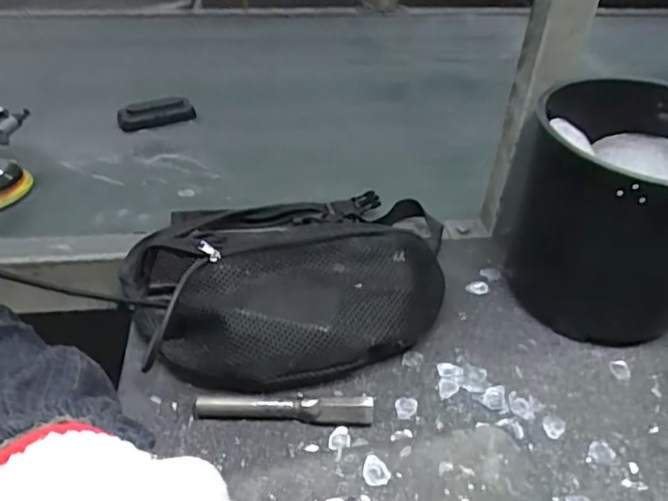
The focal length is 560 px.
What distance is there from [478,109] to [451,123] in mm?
48

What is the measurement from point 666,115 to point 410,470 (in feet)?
1.36

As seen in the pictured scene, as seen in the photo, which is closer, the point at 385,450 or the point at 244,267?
the point at 385,450

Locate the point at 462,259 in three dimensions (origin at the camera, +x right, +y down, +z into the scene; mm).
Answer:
(138, 10, 604)

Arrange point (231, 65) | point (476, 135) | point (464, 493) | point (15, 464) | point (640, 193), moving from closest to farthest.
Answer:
1. point (15, 464)
2. point (464, 493)
3. point (640, 193)
4. point (476, 135)
5. point (231, 65)

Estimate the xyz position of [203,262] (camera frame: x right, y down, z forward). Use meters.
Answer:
(-0.112, 0.010, 0.483)

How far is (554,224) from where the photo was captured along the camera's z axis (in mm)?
494

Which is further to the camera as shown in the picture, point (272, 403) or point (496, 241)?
point (496, 241)

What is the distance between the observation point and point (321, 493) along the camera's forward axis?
35.6 centimetres

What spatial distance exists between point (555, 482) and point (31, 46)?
1.58 m

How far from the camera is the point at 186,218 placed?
632 millimetres

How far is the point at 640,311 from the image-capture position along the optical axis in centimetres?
48.6

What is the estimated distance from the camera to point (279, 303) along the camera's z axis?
0.46 m

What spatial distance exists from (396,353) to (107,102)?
1108 mm

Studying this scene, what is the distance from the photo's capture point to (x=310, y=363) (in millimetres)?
443

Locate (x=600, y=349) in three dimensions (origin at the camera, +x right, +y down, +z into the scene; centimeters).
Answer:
(23.8, 8.9, 50.6)

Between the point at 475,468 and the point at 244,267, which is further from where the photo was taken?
the point at 244,267

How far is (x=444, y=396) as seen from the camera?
18.08 inches

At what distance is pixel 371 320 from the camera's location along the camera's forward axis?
46.3cm

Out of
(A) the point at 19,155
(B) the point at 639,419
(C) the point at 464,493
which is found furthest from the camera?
(A) the point at 19,155

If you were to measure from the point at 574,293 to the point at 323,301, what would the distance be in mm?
227

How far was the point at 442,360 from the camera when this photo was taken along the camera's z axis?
49.1 cm

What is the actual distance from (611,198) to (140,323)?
0.40m
